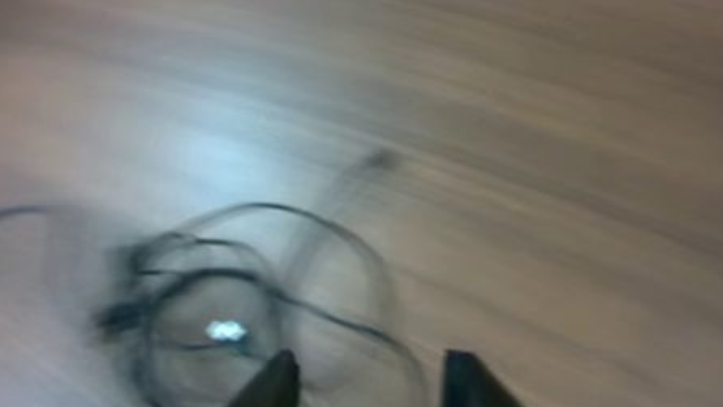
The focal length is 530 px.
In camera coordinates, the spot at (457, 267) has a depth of 405 millimeters.
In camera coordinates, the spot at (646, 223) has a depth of 384 millimeters.
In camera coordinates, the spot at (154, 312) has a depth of 450 millimeters.
